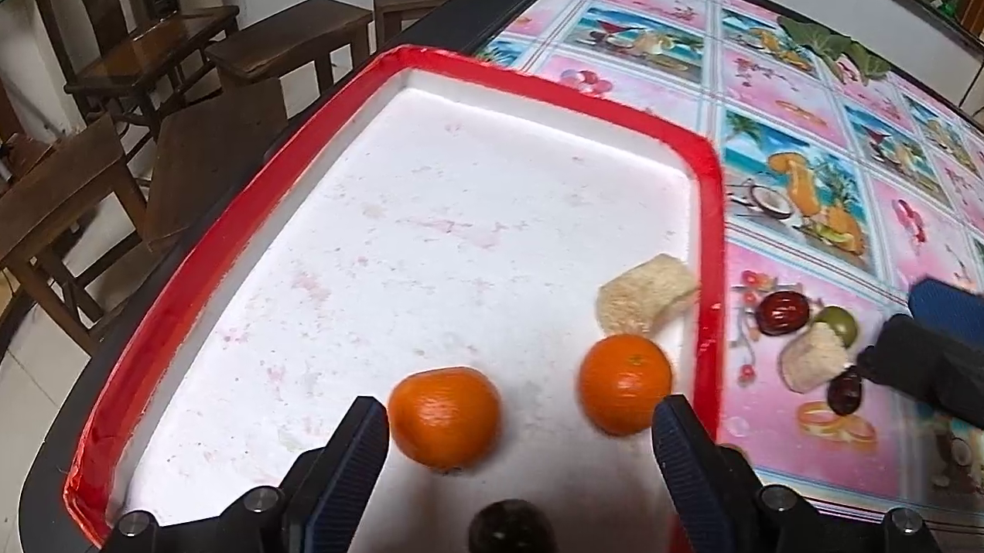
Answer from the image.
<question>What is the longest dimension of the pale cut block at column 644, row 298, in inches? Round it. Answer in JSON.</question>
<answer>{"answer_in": 2}</answer>
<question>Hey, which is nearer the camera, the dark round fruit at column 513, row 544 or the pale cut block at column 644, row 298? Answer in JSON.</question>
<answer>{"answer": "dark round fruit"}</answer>
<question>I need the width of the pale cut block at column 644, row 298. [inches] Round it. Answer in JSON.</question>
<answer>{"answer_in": 1}</answer>
